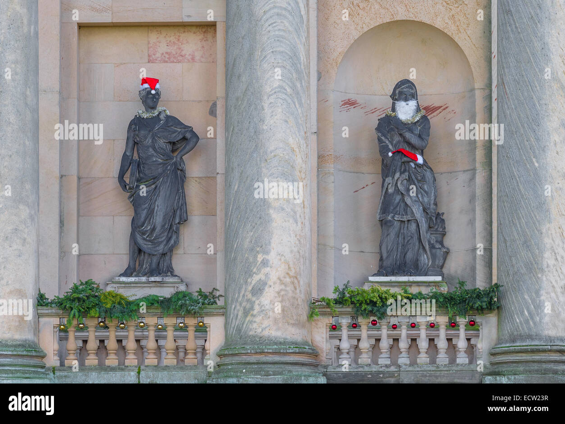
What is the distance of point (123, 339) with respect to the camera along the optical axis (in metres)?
19.7

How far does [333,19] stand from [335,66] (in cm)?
88

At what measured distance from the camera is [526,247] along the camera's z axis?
19.0m

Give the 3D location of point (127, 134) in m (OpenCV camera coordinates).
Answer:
(-2.78, -1.39, 21.69)

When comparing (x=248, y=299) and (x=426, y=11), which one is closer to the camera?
(x=248, y=299)

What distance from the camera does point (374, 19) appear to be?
73.4ft

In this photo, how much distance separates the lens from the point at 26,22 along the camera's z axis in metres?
19.8

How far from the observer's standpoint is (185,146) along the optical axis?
21.7 m

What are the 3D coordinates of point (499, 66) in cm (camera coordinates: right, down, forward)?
(364, -243, 2018)

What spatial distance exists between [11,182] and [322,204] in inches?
221

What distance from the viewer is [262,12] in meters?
19.7

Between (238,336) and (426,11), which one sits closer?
(238,336)

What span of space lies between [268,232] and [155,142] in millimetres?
3598

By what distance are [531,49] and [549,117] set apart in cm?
120

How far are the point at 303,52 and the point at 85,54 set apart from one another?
4.74 m

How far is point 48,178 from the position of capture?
21.6 metres

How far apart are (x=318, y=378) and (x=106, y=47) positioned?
7.96 metres

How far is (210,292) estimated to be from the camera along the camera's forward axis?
20.1m

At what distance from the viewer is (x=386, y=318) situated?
63.7ft

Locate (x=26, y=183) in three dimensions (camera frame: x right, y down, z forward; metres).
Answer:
(-4.13, -0.46, 19.44)
